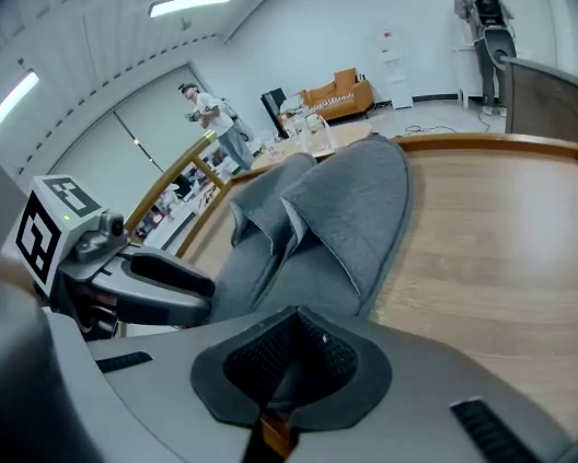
Of pixel (203, 235) and pixel (264, 147), the one farther from the camera is pixel (264, 147).
The distance from the camera to pixel (288, 177) is 20 centimetres.
The distance between the lens and pixel (349, 106) is 195 centimetres.
Straight-line distance, pixel (365, 82) to pixel (197, 257): 313 centimetres.
The range from the camera to pixel (365, 82) is 187 centimetres.
